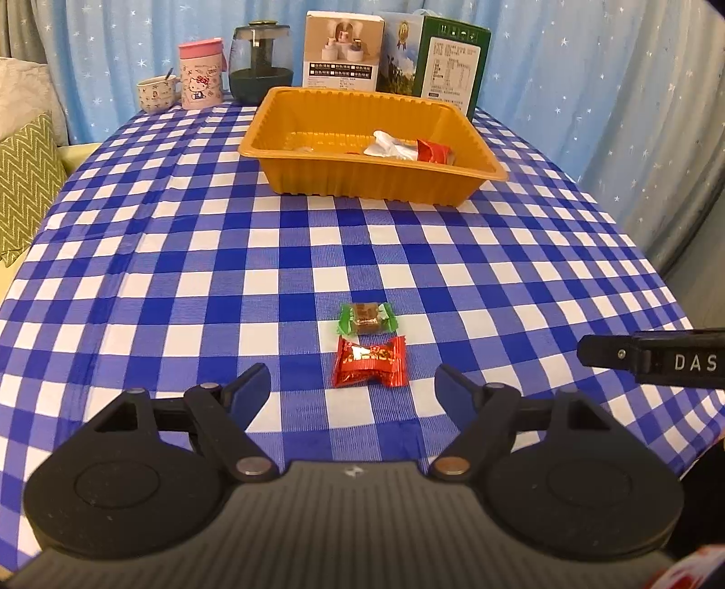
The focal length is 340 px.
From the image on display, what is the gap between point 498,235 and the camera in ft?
1.111

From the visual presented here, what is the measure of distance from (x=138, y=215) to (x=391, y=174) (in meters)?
0.267

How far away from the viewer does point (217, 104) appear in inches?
21.67

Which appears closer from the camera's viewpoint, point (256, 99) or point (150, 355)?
point (150, 355)

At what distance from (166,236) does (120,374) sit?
146mm

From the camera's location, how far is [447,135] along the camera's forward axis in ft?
1.399

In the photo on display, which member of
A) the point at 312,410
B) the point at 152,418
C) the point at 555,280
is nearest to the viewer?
the point at 152,418

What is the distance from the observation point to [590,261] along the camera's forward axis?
331mm

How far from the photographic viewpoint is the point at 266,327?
232 millimetres

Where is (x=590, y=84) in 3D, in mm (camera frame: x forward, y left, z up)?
(652, -674, 577)

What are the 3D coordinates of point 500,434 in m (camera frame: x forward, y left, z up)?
(0.069, -0.035, -0.035)

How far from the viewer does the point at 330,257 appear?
0.943 feet

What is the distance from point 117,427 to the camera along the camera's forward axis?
7.0cm

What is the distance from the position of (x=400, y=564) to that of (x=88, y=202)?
456 mm

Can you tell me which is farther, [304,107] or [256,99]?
[256,99]

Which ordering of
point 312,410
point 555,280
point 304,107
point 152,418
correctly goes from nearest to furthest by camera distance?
point 152,418 → point 312,410 → point 555,280 → point 304,107

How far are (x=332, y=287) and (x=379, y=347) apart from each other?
71 mm

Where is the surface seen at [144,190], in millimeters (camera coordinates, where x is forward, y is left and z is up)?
(333, 247, 114)

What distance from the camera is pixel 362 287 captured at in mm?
268

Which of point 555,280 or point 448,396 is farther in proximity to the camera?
point 555,280

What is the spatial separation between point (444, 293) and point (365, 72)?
448mm

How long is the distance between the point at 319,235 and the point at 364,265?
5.5cm

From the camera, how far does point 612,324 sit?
265mm
